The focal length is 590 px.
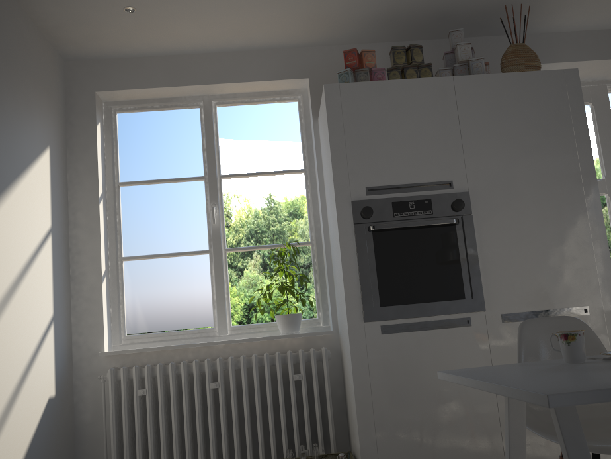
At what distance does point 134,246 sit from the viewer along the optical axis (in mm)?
3583

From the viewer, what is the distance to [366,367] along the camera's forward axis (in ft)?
9.24

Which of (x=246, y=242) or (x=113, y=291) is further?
(x=246, y=242)

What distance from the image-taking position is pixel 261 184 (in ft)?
41.0

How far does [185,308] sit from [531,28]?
9.03 feet

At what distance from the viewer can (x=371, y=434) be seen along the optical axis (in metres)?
2.76

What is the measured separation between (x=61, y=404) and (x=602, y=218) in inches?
117

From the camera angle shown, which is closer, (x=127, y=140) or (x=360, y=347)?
(x=360, y=347)

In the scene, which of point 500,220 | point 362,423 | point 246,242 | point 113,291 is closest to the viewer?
point 362,423

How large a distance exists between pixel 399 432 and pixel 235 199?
9.76m

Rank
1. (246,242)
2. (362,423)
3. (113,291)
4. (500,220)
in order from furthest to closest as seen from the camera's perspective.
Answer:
(246,242) → (113,291) → (500,220) → (362,423)

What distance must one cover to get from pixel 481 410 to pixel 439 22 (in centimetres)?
222

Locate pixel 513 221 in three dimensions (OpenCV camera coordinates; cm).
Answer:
(106, -4, 298)

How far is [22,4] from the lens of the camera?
2980mm

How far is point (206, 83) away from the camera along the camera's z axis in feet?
11.8

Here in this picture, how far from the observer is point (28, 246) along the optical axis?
2.83 m

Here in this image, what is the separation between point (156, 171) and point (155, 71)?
60 centimetres

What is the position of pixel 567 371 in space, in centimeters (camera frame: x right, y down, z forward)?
(67, 37, 148)

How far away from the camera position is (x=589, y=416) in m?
2.06

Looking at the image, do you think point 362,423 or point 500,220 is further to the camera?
point 500,220

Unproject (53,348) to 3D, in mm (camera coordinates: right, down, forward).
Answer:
(-1290, 609, 3009)

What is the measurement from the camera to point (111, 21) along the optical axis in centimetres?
320

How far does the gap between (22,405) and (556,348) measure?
2264 mm
